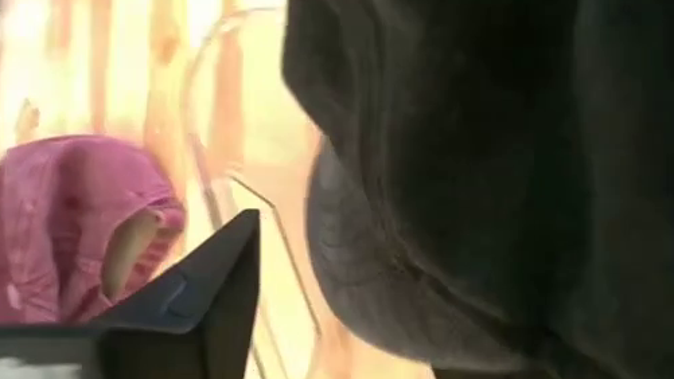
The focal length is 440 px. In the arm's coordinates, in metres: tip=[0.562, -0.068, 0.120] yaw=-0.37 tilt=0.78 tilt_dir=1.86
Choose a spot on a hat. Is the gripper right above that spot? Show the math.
Hat: pixel (50, 242)
Going straight down, the gripper lands at: (447, 248)
Offset right in the image ≈ -0.222 m
Offset up in the image ≈ 0.004 m
Image right, in the arm's axes = (cos(yaw), sin(yaw)) = (cos(-0.37), sin(-0.37)) = (0.932, -0.362)
Image up, in the arm's axes = (-sin(yaw), cos(yaw)) = (0.362, 0.932)
Move = offset right × image right + offset up × image up = -0.222 × (0.932, -0.362) + 0.004 × (0.362, 0.932) = (-0.205, 0.084) m
Target = tip + move = (0.562, -0.068) + (-0.205, 0.084) = (0.357, 0.016) m
Distance to move = √((-0.205)² + 0.084²) = 0.222 m
Lined up (within 0.02 m)? 0.222 ≥ 0.02, so no
